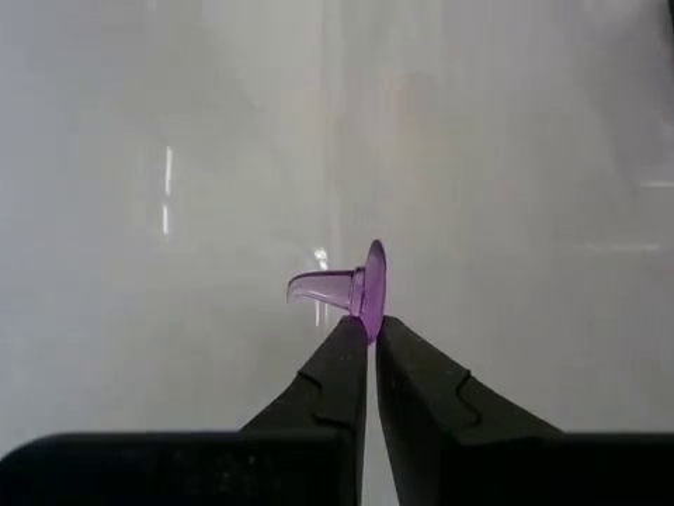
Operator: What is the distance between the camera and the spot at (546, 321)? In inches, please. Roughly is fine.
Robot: 8 inches.
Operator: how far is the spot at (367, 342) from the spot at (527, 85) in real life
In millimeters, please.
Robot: 190 millimeters.
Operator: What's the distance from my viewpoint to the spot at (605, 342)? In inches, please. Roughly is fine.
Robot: 8 inches.
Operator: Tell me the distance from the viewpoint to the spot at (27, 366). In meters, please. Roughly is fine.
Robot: 0.17 meters.
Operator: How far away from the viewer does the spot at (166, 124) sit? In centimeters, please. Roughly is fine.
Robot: 19 centimeters.
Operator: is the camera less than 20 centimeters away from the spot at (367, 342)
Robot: Yes.
